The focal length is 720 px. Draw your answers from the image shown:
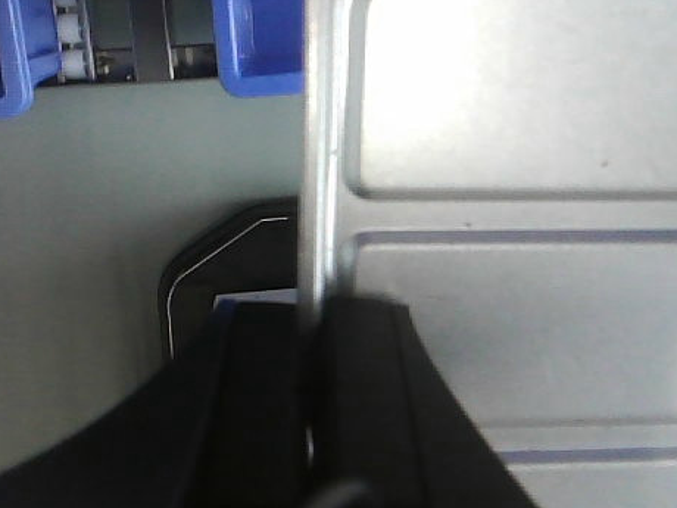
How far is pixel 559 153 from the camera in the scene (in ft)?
0.42

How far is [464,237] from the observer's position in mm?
130

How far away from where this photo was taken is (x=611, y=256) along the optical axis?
0.14 m

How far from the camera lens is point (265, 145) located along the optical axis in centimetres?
98.5

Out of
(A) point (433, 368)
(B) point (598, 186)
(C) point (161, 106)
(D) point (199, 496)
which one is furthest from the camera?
(C) point (161, 106)

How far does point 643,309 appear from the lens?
0.14 m

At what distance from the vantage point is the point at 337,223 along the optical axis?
4.92 inches

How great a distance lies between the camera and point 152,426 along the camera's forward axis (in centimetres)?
8.1

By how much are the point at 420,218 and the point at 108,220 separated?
88.9cm

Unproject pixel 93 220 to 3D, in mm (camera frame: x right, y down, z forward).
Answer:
(-326, -45, 956)

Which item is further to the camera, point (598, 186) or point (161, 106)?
point (161, 106)

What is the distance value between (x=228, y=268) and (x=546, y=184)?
2.599 feet

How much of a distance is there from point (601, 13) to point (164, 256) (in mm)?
939

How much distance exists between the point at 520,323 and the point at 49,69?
0.73m

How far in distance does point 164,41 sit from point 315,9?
67.6cm

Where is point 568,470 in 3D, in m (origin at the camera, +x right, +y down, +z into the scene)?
(0.045, 0.042, 0.150)

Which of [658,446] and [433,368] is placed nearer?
[433,368]

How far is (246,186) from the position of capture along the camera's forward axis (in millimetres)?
994

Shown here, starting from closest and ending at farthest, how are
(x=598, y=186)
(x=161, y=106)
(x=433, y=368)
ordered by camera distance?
(x=433, y=368)
(x=598, y=186)
(x=161, y=106)

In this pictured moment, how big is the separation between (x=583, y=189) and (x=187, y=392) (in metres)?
0.08

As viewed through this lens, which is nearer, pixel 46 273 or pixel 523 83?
pixel 523 83

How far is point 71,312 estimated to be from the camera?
3.440 feet

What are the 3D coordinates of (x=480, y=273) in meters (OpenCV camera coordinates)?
(0.025, 0.003, 0.132)
